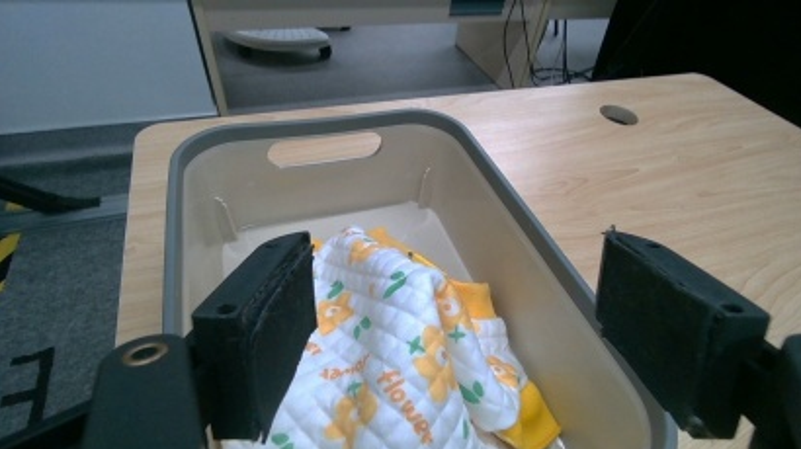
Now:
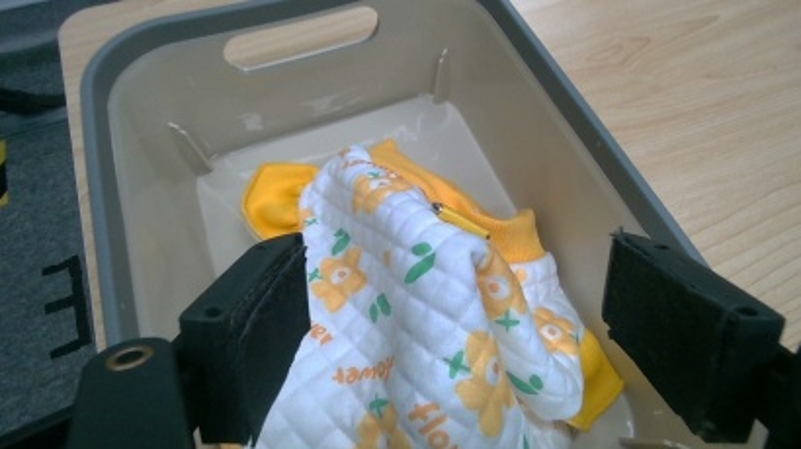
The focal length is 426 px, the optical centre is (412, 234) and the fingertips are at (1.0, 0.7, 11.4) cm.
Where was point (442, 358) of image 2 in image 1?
[405, 341]
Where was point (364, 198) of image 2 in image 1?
[358, 252]
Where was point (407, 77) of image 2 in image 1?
[398, 187]
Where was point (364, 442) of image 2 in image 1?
[339, 417]
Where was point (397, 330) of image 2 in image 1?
[374, 331]
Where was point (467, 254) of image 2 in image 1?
[429, 276]
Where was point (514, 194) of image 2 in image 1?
[475, 276]
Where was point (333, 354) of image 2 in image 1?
[321, 361]
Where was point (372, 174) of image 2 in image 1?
[365, 240]
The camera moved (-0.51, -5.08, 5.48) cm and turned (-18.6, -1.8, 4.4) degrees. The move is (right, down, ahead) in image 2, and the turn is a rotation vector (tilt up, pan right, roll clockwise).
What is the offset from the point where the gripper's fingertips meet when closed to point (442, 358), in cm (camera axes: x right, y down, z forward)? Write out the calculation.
Same point in image 1: (405, 341)
Lens distortion: small
Corrected for the turn = (405, 341) rotated by (18.6, 1.8, -4.4) degrees = (421, 200)
Parallax in y = 200 − 358 = -158 px
Pixels from centre = 200 − 234 = -34 px
Depth = (focal length × move down − pixels from centre × move ahead) ÷ parallax = (426 × (-5.08) − (-34) × 5.48) ÷ (-158) = (-2164.08 − (-186.32)) ÷ (-158) = -1977.76 ÷ (-158) = 12.5 cm
Right of the camera = (x − centre x) × depth ÷ focal length = (442 − 412) × 12.5 ÷ 426 = 0.9 cm
Down from the camera = (y − centre y) × depth ÷ focal length = (358 − 234) × 12.5 ÷ 426 = 3.6 cm
From the fingertips = (right, down, depth) − fingertips = (0.9, 3.6, 12.5) − (1.0, 0.7, 11.4) = (-0.1, 2.9, 1.1) cm
Would closing now pinch that exact spot? no
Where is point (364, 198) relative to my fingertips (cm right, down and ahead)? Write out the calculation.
Same point in image 1: (358, 252)
Lens distortion: small
Corrected for the turn = (358, 252) rotated by (18.6, 1.8, -4.4) degrees = (366, 115)
Parallax in y = 115 − 198 = -83 px
Pixels from centre = 115 − 234 = -119 px
Depth = (focal length × move down − pixels from centre × move ahead) ÷ parallax = (426 × (-5.08) − (-119) × 5.48) ÷ (-83) = (-2164.08 − (-652.12)) ÷ (-83) = -1511.96 ÷ (-83) = 18.2 cm
Right of the camera = (x − centre x) × depth ÷ focal length = (364 − 412) × 18.2 ÷ 426 = -2.1 cm
Down from the camera = (y − centre y) × depth ÷ focal length = (198 − 234) × 18.2 ÷ 426 = -1.5 cm
From the fingertips = (right, down, depth) − fingertips = (-2.1, -1.5, 18.2) − (1.0, 0.7, 11.4) = (-3.1, -2.2, 6.8) cm
Would closing now pinch that exact spot? no
